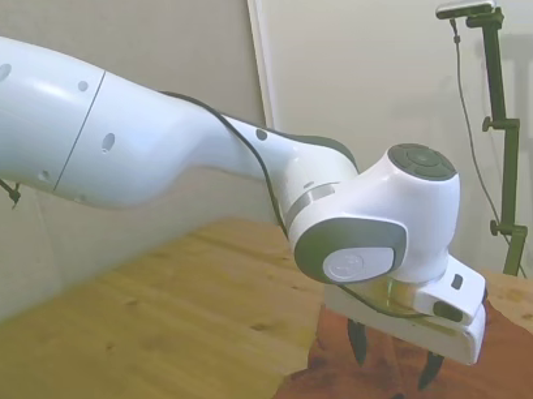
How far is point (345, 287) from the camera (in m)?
0.629
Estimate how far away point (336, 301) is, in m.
0.646
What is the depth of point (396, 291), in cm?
55.0
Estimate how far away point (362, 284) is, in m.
0.609
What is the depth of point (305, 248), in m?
0.487
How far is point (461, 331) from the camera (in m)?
0.567
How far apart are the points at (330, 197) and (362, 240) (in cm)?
5.3
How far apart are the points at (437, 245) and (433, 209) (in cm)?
4.7
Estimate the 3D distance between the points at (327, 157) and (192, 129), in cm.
16.9
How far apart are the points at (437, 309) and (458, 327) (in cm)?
3.5
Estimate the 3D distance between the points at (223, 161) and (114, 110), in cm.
16.9
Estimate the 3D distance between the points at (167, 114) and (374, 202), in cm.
20.6
